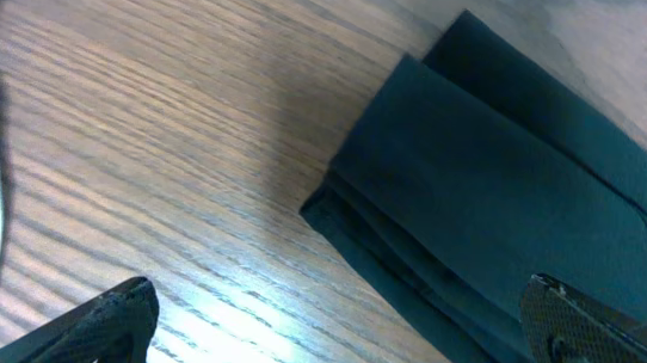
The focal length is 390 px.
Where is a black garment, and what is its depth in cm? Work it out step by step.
Pixel: (488, 189)
Opposite edges: (440, 349), (623, 133)
Span in pixels = √((623 - 440)² + (349 - 133)²) = 283 px
Real span ≈ 13.6 cm
Depth = focal length · real span / span in pixels = 390 · 13.6 / 283 = 18.7 cm
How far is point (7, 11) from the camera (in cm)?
18.6
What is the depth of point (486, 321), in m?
0.176
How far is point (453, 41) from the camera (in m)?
0.191
